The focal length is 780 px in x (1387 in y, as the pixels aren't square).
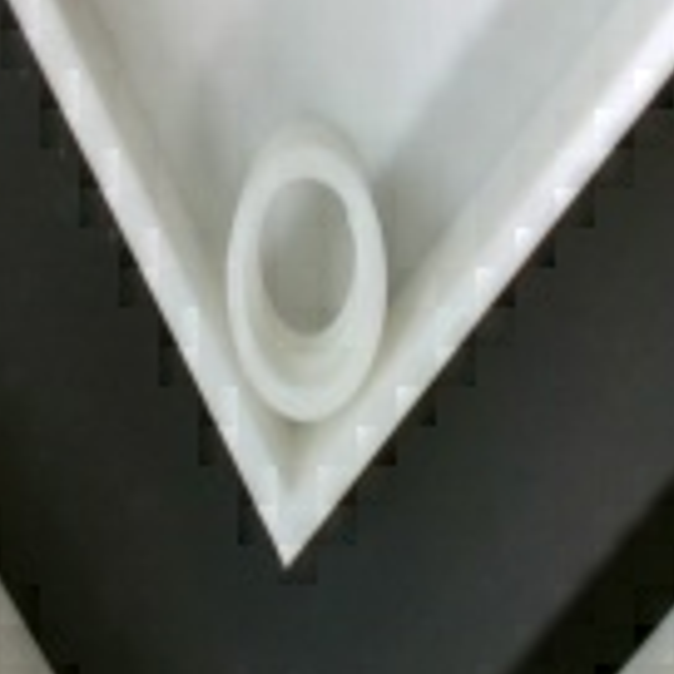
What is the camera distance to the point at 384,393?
0.164m

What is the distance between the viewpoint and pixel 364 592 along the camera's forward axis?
20.1cm

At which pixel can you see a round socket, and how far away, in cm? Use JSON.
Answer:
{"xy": [304, 265], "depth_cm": 18.6}

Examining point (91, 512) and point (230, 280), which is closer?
point (230, 280)

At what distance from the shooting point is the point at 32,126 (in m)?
0.178

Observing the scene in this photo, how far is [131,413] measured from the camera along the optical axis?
19.0 cm

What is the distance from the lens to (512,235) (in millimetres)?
161

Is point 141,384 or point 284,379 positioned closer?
point 284,379

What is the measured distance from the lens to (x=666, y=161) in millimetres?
189

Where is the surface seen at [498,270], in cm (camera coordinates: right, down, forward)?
(3.3, -0.8, 16.1)

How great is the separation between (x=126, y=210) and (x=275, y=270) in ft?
0.138

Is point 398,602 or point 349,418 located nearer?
point 349,418

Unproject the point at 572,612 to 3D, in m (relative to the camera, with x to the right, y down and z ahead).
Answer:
(0.061, 0.040, 0.204)

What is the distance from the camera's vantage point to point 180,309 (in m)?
0.157

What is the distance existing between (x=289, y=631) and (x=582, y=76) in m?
0.104

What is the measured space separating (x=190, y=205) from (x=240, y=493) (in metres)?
0.042

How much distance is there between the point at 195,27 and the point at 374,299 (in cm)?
5.6

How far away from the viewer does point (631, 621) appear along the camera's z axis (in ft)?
0.675
